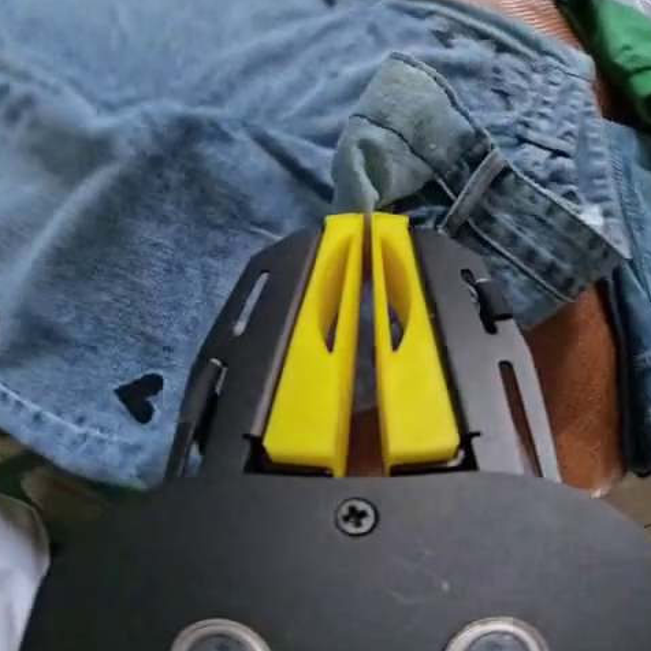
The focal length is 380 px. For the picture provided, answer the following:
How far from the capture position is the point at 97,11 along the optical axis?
362 mm

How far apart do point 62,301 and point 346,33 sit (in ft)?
1.445

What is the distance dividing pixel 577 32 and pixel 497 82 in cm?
29.4

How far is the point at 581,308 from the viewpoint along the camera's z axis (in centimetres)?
37.7

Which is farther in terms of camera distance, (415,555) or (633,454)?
(633,454)

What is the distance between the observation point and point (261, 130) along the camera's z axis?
0.334 metres

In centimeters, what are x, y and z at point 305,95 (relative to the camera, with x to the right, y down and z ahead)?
(-2.9, -25.0, 37.3)

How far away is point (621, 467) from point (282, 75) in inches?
23.92

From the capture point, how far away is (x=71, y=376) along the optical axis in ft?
1.032

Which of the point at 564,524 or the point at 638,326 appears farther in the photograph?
the point at 638,326

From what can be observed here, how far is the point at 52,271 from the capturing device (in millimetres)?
299

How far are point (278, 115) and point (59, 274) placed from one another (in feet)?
0.854

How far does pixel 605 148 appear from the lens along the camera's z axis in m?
0.361

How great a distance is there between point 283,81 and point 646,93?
500 millimetres

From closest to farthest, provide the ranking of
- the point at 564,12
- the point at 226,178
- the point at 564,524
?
1. the point at 564,524
2. the point at 226,178
3. the point at 564,12

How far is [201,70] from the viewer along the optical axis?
36.0cm

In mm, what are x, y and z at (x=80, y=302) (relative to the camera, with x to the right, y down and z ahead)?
(-215, -8, 307)

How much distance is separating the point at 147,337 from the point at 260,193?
155 millimetres

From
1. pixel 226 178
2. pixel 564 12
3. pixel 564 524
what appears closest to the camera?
pixel 564 524

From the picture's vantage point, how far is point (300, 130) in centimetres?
35.5

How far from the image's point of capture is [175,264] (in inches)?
12.42

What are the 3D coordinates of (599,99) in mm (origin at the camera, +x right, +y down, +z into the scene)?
(421, -328, 416)
